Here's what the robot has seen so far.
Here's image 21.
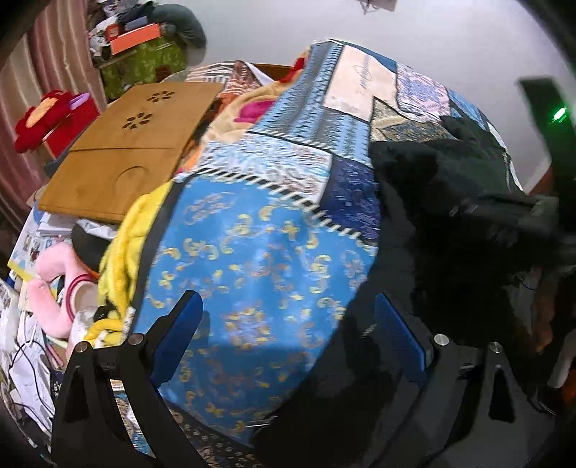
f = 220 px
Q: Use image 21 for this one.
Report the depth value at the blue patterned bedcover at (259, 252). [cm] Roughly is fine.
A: around 15 cm
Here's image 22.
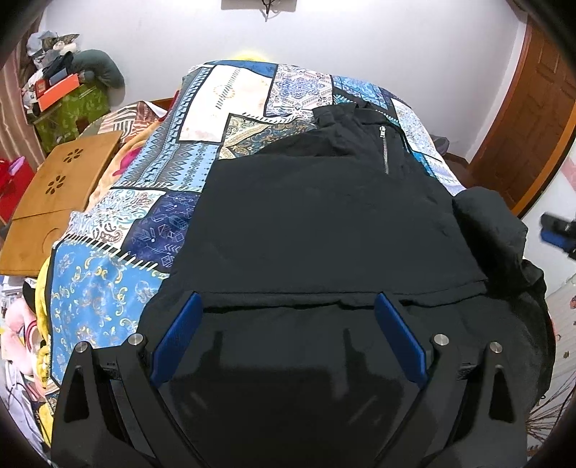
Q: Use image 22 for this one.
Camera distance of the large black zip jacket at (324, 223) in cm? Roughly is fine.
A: around 23 cm
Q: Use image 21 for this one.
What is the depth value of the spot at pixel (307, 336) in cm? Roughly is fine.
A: around 14 cm
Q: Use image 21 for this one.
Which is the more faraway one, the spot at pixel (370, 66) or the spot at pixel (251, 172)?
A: the spot at pixel (370, 66)
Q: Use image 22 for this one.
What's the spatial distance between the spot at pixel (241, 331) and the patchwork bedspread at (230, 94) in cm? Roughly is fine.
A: around 48 cm
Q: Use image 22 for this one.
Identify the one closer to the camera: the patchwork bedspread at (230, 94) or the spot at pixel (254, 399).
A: the spot at pixel (254, 399)
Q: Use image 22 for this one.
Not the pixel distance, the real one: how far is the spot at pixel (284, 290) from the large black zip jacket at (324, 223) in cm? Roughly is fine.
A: around 9 cm
